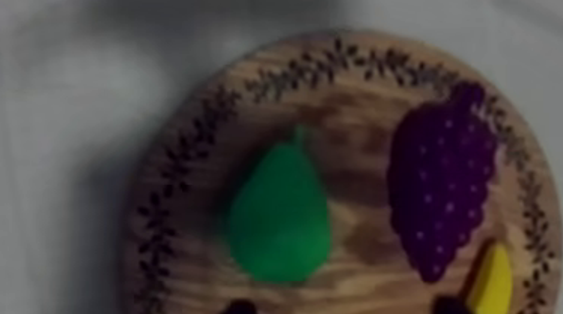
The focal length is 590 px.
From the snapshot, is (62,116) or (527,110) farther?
(527,110)

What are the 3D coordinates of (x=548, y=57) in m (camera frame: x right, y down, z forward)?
(0.200, -0.077, 0.405)

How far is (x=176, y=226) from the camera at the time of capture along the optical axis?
1.157 feet

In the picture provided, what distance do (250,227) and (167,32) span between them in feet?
0.438

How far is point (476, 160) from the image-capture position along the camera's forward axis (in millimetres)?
339

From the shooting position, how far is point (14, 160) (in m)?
0.338

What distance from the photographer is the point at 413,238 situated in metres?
0.355

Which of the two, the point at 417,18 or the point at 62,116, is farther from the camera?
the point at 417,18

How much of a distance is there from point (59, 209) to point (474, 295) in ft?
0.901

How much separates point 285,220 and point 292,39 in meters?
0.118

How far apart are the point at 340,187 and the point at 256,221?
7.6cm

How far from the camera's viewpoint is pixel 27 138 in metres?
0.340

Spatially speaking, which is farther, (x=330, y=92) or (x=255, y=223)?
(x=330, y=92)

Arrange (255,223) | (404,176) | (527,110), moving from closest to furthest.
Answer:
(255,223)
(404,176)
(527,110)

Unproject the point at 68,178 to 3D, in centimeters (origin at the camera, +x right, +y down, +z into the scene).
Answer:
(-13.2, 1.2, 34.5)

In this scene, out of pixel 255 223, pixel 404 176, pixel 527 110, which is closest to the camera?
pixel 255 223

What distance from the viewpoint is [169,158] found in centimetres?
35.2

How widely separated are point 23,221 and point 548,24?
395mm

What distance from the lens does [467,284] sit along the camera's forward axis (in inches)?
15.00

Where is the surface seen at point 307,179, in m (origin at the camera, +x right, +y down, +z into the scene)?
(0.015, 0.013, 0.331)

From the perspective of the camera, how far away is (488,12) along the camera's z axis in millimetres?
397

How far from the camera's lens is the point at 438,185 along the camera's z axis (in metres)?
0.341
